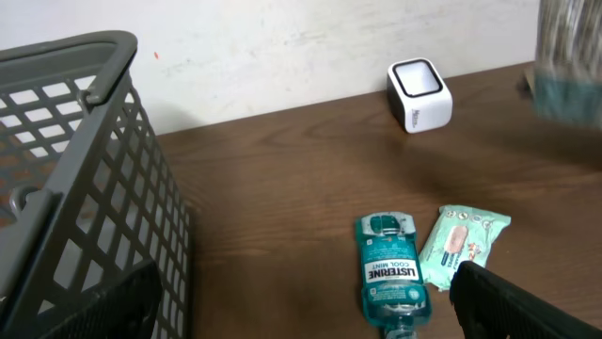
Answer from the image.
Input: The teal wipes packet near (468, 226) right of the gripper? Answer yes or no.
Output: Yes.
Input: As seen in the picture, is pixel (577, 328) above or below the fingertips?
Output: Below.
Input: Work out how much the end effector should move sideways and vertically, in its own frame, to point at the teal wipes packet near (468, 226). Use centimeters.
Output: 20.3 cm right, 15.4 cm down.
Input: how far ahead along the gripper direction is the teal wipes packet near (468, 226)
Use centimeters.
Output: 23.4 cm.
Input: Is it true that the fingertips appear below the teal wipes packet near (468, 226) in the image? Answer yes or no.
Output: Yes.
